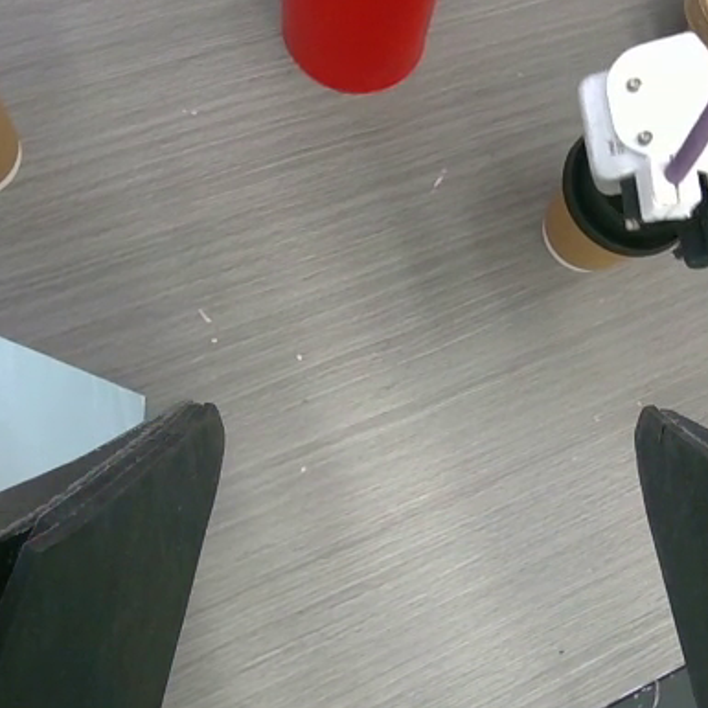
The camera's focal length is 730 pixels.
1. In the approach direction, what's the distance between the fingertips and the cup at pixel [357, 0]?
roughly 33.6 cm
2. Does the cup at pixel [357, 0] sit on the left-hand side of the gripper in this picture?
yes
